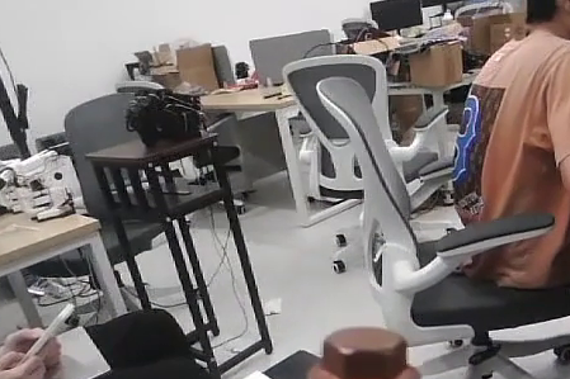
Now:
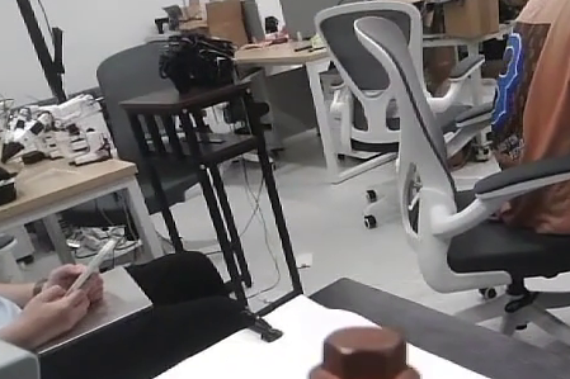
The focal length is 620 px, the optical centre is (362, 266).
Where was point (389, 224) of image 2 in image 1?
[357, 269]
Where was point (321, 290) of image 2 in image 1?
[277, 365]
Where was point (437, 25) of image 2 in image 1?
[403, 75]
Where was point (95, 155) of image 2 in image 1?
[58, 210]
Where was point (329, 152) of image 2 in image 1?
[299, 196]
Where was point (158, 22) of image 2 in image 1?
[128, 67]
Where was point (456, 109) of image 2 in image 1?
[422, 158]
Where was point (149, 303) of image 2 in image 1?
[107, 368]
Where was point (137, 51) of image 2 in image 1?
[105, 100]
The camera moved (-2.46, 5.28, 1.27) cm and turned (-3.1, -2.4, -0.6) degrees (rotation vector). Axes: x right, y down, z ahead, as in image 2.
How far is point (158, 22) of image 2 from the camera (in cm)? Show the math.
Match in image 1: (128, 67)
Lens distortion: small
Without the rotation = (128, 67) rotated by (3.1, 2.4, 0.6) degrees = (155, 30)
Parallax in y = 30 - 22 = 8 px, too small to triangulate
Depth: about 456.0 cm
